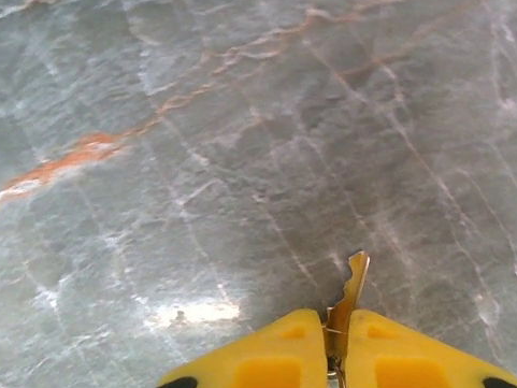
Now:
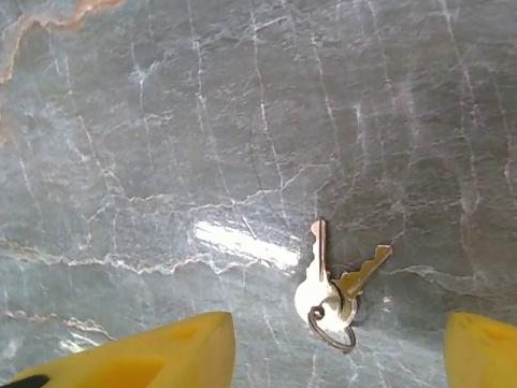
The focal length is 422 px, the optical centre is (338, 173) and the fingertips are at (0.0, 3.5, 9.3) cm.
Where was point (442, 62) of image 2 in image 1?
[412, 181]
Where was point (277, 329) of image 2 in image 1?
out of view
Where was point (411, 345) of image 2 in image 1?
out of view
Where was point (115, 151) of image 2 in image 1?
out of view
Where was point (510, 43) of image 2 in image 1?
[477, 141]
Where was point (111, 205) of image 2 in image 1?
out of view
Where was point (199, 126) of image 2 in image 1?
[149, 331]
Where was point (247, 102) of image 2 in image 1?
[200, 288]
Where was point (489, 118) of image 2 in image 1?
[481, 223]
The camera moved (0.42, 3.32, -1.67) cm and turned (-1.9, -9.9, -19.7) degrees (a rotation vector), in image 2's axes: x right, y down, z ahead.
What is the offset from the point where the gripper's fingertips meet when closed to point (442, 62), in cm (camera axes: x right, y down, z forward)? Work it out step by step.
In image 1: (412, 181)
Lens distortion: small
Corrected for the turn = (412, 181) rotated by (1.9, 9.9, 19.7) degrees = (484, 206)
Disparity in y = 206 - 62 = 144 px
Pixels from centre = 206 - 173 = 33 px
Depth = (focal length * move down - pixels from centre * move ahead) / disparity = (422 * 3.32 - 33 * (-1.67)) / 144 = (1401.04 - (-55.11)) / 144 = 1456.15 / 144 = 10.1 cm
Right of the camera = (x - centre x) * depth / focal length = (442 - 338) * 10.1 / 422 = 2.5 cm
Down from the camera = (y - centre y) * depth / focal length = (62 - 173) * 10.1 / 422 = -2.7 cm
Offset = (right, down, depth) - fingertips = (2.5, -2.7, 10.1) - (0.0, 3.5, 9.3) = (2.5, -6.2, 0.8) cm
Would closing now pinch that exact spot? no
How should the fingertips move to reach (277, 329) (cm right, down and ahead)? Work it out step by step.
In image 1: out of view, so can't triangulate
Depth ≈ 12.5 cm
Right of the camera = (x - centre x) * depth / focal length = (277 - 338) * 12.5 / 422 = -1.8 cm
Down from the camera = (y - centre y) * depth / focal length = (329 - 173) * 12.5 / 422 = 4.6 cm
Offset = (right, down, depth) - fingertips = (-1.8, 4.6, 12.5) - (0.0, 3.5, 9.3) = (-1.8, 1.1, 3.2) cm
Would closing now pinch that exact spot? no
